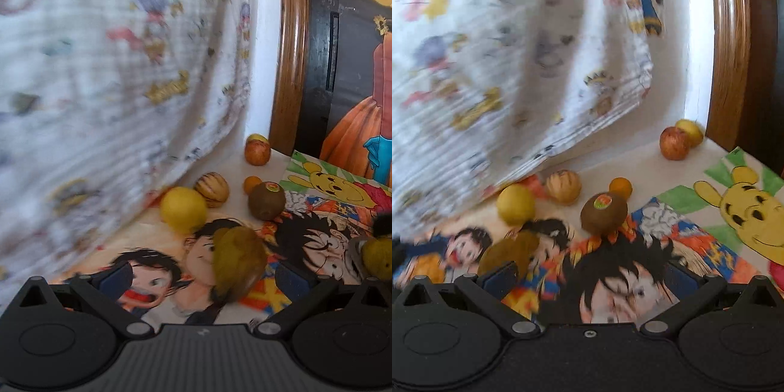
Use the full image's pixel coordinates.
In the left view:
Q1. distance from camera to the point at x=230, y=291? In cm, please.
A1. 17.2

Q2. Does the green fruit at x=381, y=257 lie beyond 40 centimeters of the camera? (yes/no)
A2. No

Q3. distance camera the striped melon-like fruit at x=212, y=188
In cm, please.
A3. 31.0

